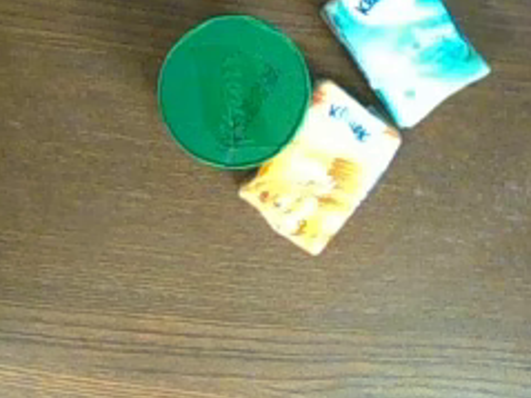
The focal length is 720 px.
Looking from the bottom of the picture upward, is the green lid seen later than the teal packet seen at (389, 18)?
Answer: No
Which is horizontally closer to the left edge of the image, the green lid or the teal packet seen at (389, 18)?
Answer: The green lid
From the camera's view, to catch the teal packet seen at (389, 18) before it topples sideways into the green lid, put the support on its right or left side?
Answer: Left
